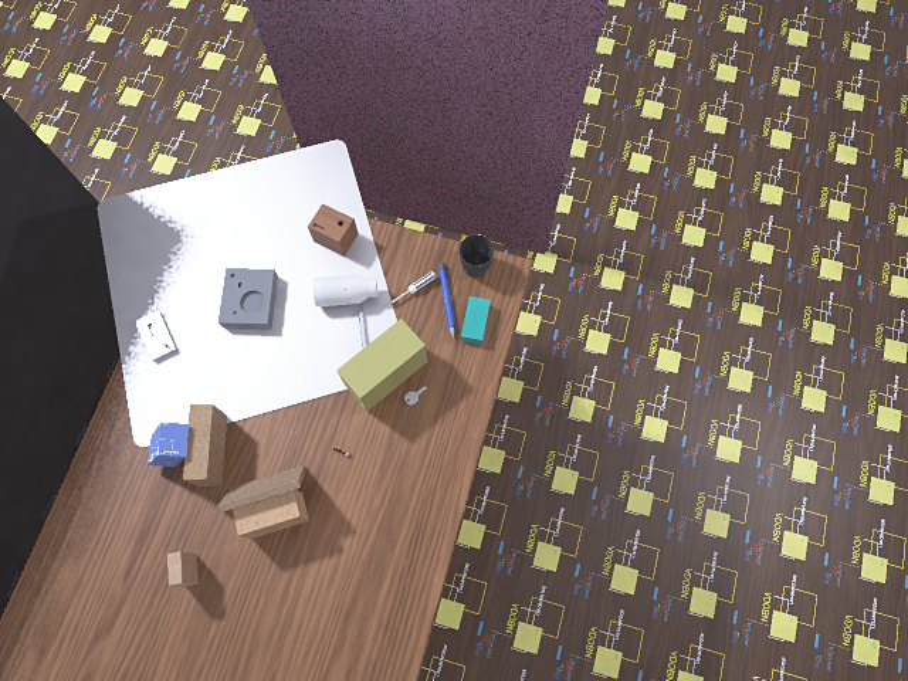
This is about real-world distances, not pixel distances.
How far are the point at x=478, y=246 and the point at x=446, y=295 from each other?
3.9 in
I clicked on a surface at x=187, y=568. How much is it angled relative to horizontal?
89°
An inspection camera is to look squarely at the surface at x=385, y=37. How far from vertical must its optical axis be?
90°
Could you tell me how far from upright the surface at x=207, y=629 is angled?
90°
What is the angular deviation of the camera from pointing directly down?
19°
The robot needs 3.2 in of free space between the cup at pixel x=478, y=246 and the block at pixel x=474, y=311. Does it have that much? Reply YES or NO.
NO
